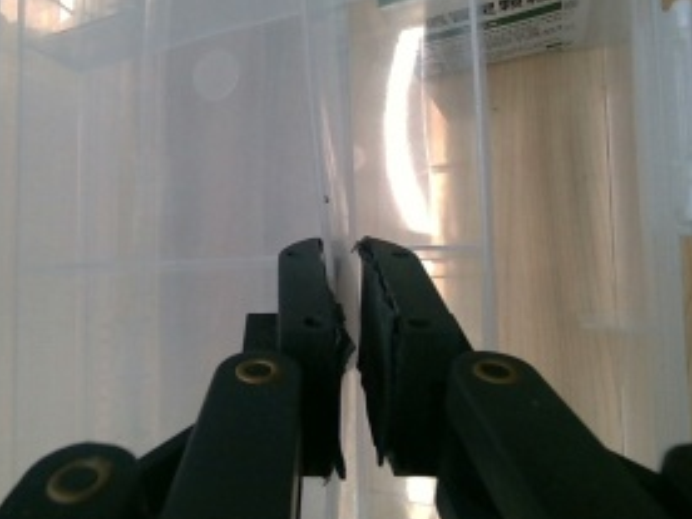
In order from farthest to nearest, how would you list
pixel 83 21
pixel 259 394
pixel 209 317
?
pixel 83 21 → pixel 209 317 → pixel 259 394

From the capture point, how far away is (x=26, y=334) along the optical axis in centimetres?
24.7

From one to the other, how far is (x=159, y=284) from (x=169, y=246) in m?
0.017

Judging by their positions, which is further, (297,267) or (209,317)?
(209,317)

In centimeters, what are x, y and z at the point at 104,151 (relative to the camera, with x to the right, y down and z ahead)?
(-10.9, -4.9, 23.4)

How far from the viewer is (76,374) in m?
0.238

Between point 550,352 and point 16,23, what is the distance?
0.300 meters

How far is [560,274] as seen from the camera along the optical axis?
0.845 feet

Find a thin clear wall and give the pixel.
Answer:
(344,206)

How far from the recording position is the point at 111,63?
0.763 feet

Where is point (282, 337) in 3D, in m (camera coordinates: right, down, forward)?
(-0.010, 0.012, 0.083)

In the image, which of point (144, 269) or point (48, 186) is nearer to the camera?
point (144, 269)

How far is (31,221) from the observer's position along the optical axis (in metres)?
0.249

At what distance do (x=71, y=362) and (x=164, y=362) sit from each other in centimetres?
5.4

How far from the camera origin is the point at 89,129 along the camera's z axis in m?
0.238

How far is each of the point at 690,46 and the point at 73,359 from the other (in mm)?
256

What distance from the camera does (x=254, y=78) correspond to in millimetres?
201

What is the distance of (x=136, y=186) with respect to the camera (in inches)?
8.90
